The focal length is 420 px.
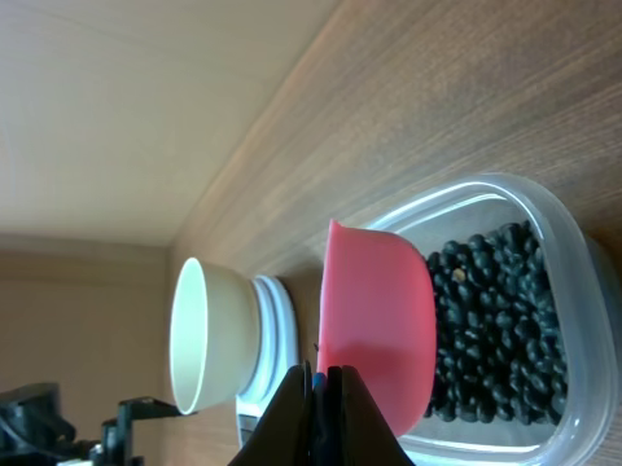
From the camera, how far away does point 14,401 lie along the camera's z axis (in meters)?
0.458

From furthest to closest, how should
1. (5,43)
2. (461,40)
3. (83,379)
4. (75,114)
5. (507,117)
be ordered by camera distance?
(83,379) → (75,114) → (5,43) → (461,40) → (507,117)

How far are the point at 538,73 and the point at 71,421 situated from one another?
1169 mm

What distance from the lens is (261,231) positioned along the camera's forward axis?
1.902ft

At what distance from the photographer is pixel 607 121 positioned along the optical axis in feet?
0.634

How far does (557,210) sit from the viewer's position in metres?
0.144

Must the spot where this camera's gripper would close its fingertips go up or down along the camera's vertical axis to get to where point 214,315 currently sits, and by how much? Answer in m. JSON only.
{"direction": "down", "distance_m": 0.043}

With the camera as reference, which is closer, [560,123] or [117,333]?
[560,123]

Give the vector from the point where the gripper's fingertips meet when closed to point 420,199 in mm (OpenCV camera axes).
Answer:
(50, -51, 108)

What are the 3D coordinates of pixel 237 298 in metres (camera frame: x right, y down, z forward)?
(-0.074, 0.067, 0.432)

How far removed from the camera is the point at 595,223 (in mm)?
194

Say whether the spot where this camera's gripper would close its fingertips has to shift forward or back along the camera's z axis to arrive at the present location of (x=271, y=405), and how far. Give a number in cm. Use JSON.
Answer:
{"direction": "back", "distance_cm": 2.3}

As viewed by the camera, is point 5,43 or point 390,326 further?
point 5,43

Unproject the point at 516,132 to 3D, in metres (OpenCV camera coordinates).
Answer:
(0.119, -0.058, 0.238)

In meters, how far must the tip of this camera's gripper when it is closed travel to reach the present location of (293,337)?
0.352

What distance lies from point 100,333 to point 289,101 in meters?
0.858

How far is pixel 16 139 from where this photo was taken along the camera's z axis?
658mm

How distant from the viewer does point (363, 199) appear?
0.368m

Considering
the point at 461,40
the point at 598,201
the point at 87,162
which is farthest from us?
the point at 87,162

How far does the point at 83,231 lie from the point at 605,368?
1123 millimetres

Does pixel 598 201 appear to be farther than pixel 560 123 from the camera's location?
No

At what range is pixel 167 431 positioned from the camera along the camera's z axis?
3.296 feet

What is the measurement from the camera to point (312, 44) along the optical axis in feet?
1.608

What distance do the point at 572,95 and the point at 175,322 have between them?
48.0cm

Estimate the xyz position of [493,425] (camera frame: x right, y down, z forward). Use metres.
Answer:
(0.091, 0.096, 0.206)

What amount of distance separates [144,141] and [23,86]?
0.177 meters

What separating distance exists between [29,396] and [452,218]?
49.9 centimetres
